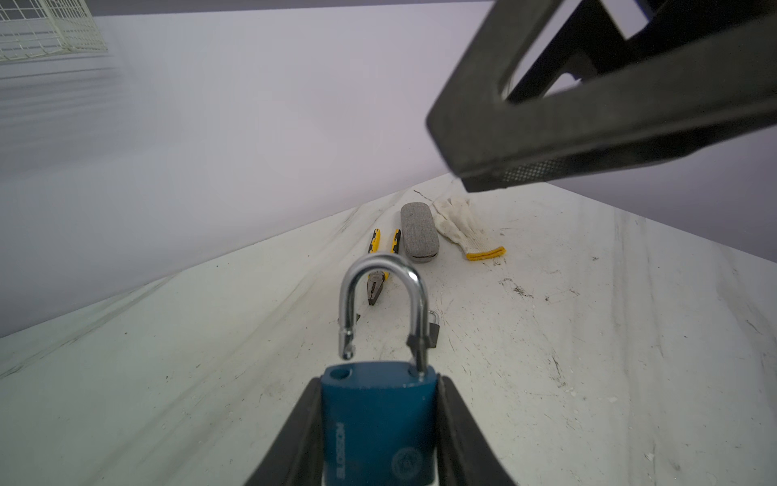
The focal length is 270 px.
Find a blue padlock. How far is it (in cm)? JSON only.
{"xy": [378, 395], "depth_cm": 8.2}
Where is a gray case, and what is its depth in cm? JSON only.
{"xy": [419, 240], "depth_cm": 46.5}
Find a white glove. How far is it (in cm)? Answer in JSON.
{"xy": [457, 225], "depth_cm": 53.2}
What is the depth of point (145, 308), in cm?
43.5
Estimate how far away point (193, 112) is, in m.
0.443
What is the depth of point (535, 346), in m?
0.334
